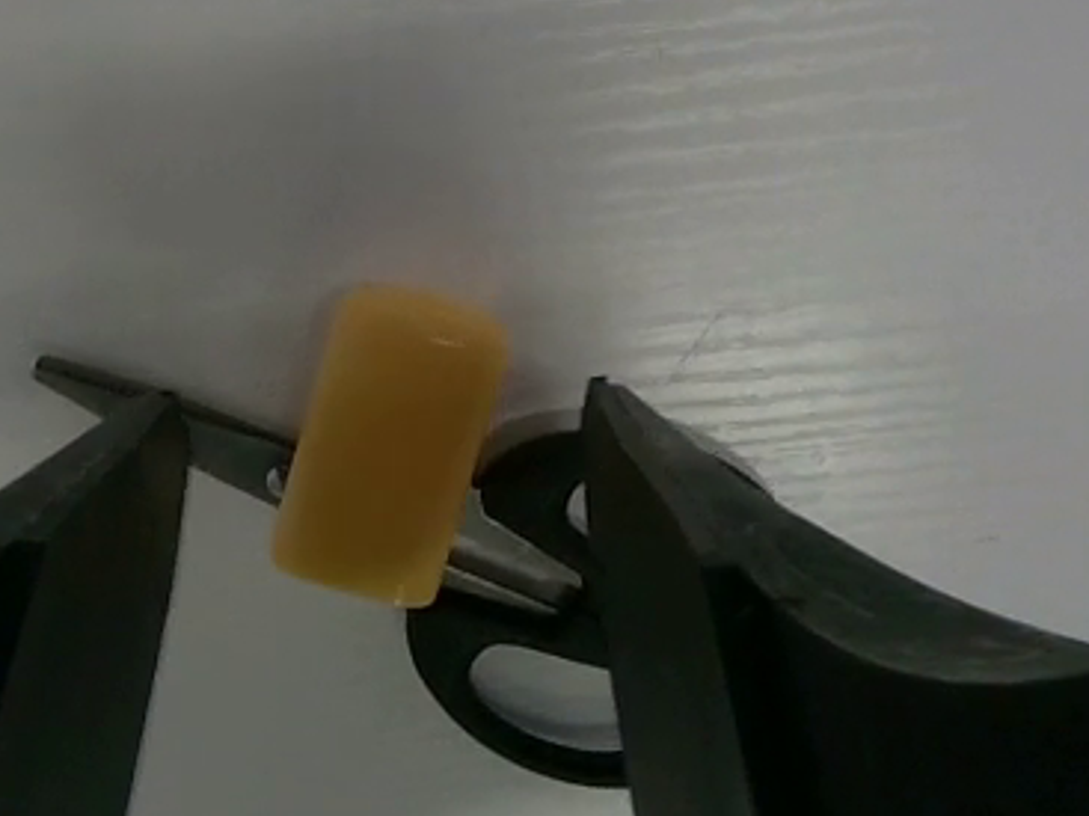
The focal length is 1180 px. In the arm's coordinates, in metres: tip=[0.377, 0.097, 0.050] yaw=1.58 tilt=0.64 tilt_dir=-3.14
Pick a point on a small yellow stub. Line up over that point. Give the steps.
Small yellow stub: at (408, 384)
Where the gripper would land: (385, 388)
Gap right in the image ≈ 0.003 m
Gap up in the image ≈ 0.000 m
Image right, in the arm's axes = (cos(yaw), sin(yaw)) = (cos(1.58), sin(1.58)) = (-0.009, 1.000)
Image up, in the arm's axes = (-sin(yaw), cos(yaw)) = (-1.000, -0.009)
Move = gap right × image right + gap up × image up = 0.003 × (-0.009, 1.000) + 0.000 × (-1.000, -0.009) = (0.000, 0.003) m
Target = tip + move = (0.377, 0.097) + (0.000, 0.003) = (0.377, 0.100) m
Length of the move = √(0.000² + 0.003²) = 0.003 m
Lined up before moving (within 0.02 m)? 0.003 < 0.02, so yes
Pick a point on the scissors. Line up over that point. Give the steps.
Scissors: at (520, 571)
Where the gripper would land: (385, 388)
Gap right in the image ≈ 0.019 m
Gap up in the image ≈ -0.035 m
Image right, in the arm's axes = (cos(yaw), sin(yaw)) = (cos(1.58), sin(1.58)) = (-0.009, 1.000)
Image up, in the arm's axes = (-sin(yaw), cos(yaw)) = (-1.000, -0.009)
Move = gap right × image right + gap up × image up = 0.019 × (-0.009, 1.000) + (-0.035) × (-1.000, -0.009) = (0.035, 0.019) m
Target = tip + move = (0.377, 0.097) + (0.035, 0.019) = (0.412, 0.116) m
Length of the move = √(0.035² + 0.019²) = 0.040 m
Lined up before moving (within 0.02 m)? 0.040 ≥ 0.02, so no
